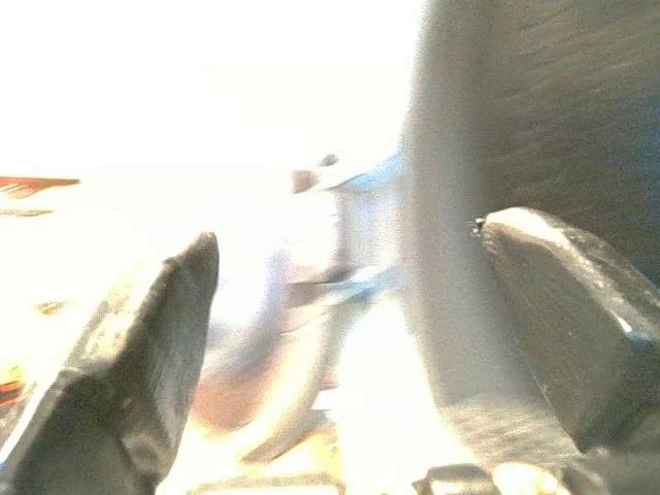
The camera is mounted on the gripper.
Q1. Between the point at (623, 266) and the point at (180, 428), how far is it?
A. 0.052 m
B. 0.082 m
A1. B.

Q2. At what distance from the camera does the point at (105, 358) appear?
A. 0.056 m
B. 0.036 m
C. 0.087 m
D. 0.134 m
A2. A.

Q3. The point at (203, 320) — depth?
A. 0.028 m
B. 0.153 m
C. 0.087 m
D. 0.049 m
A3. C.

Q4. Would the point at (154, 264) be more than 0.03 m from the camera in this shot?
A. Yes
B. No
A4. A.

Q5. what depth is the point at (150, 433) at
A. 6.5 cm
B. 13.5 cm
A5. A.

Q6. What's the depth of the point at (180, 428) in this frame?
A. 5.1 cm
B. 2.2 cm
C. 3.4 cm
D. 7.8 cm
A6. D.

